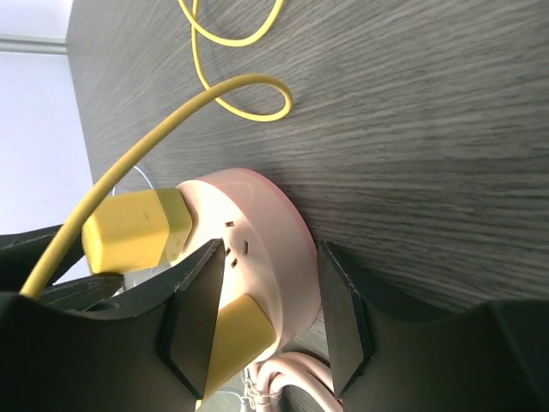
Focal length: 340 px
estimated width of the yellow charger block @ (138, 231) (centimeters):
5
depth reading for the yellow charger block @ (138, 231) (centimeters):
15
